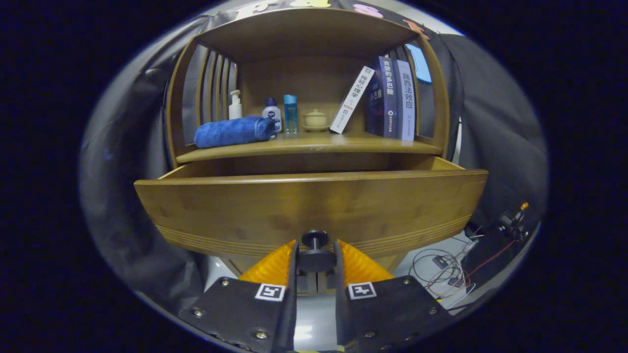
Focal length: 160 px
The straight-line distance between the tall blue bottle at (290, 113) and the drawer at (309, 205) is 41.7 centimetres.
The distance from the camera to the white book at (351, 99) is 35.9 centimetres.
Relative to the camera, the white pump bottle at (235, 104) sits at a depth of 39.7 centimetres.
